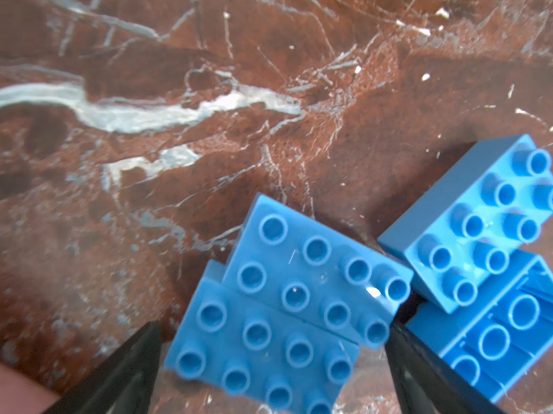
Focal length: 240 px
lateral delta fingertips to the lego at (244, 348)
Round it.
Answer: Left by 0.01 meters
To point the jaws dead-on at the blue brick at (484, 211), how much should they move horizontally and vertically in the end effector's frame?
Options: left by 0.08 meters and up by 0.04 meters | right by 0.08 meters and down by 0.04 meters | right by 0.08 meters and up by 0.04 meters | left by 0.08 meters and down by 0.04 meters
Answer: right by 0.08 meters and up by 0.04 meters
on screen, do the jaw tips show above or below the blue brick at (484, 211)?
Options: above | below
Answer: below
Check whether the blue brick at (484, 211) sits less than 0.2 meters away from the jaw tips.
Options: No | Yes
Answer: Yes
